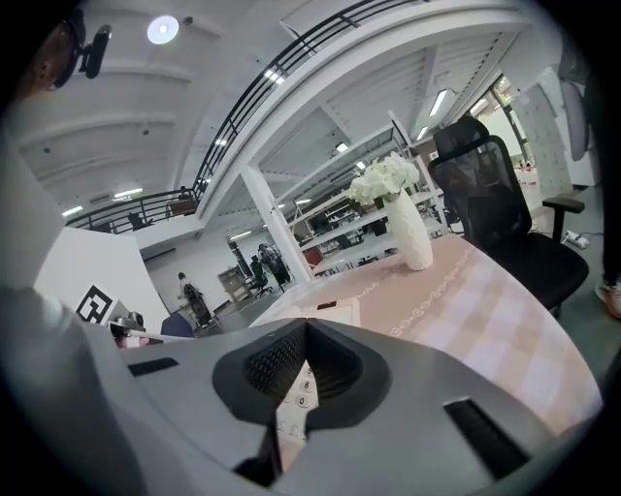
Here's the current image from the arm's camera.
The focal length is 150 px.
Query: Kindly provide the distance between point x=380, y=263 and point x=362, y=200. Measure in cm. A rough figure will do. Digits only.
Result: 26
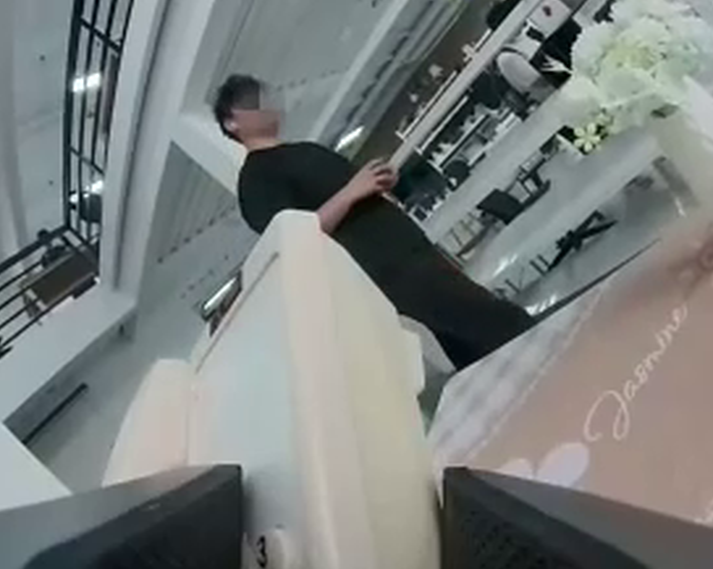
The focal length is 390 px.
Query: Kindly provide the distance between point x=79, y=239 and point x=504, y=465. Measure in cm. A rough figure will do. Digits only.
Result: 478
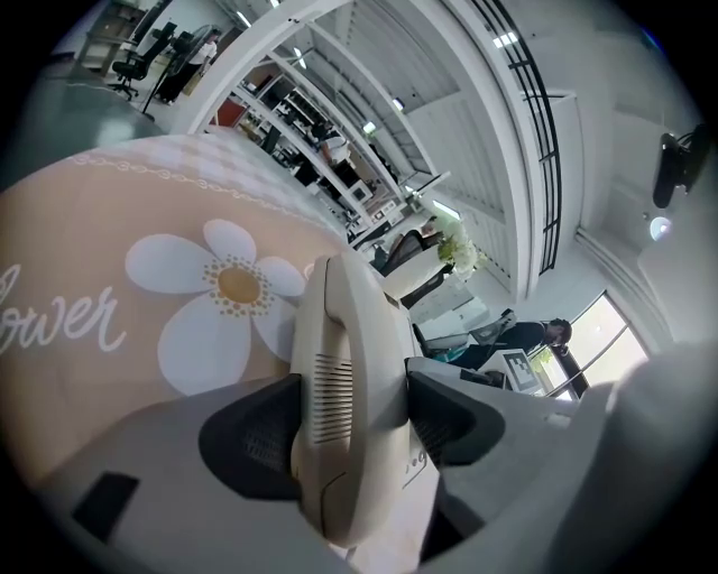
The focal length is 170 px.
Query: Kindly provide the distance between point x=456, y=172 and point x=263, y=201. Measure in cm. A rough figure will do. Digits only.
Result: 361
